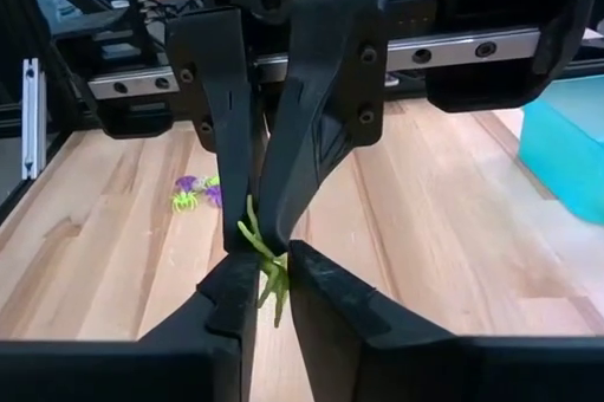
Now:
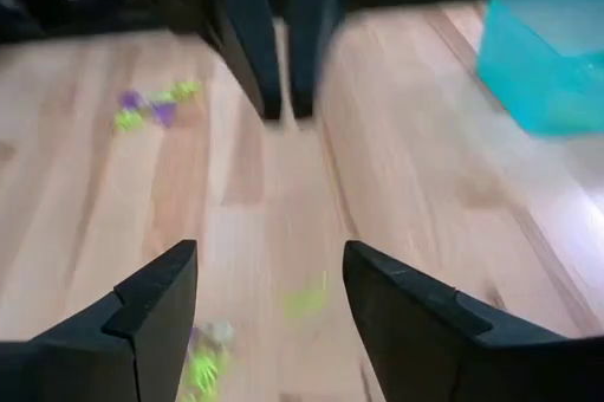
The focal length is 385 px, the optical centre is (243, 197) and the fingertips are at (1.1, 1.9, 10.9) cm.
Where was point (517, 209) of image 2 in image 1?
[577, 299]
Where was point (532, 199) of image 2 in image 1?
[592, 288]
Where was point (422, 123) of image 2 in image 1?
[469, 208]
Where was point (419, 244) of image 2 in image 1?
[475, 329]
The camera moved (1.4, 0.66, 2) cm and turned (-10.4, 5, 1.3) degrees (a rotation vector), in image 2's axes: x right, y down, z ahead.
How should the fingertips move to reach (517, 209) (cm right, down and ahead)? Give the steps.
In image 1: (577, 299)
Lens distortion: small
With the camera's turn undone = (577, 299) rotated by (10.4, -5, -1.3) degrees = (515, 216)
Disparity in y = 216 − 209 = 7 px, too small to triangulate
Depth by eye ≈ 25.6 cm
Right of the camera ≈ 18.5 cm
Down from the camera ≈ 0.8 cm
From the fingertips = (right, down, depth) − fingertips = (18.5, 0.8, 25.6) − (1.1, 1.9, 10.9) = (17.4, -1.1, 14.7) cm
Between the fingers? no
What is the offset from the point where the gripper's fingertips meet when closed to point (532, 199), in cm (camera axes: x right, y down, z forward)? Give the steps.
In image 1: (592, 288)
Lens distortion: small
With the camera's turn undone = (592, 288) rotated by (10.4, -5, -1.3) degrees = (529, 206)
Disparity in y = 206 − 199 = 7 px, too small to triangulate
Depth by eye ≈ 26.0 cm
Right of the camera ≈ 19.8 cm
Down from the camera ≈ 0.1 cm
From the fingertips = (right, down, depth) − fingertips = (19.8, 0.1, 26.0) − (1.1, 1.9, 10.9) = (18.7, -1.8, 15.1) cm
Between the fingers? no
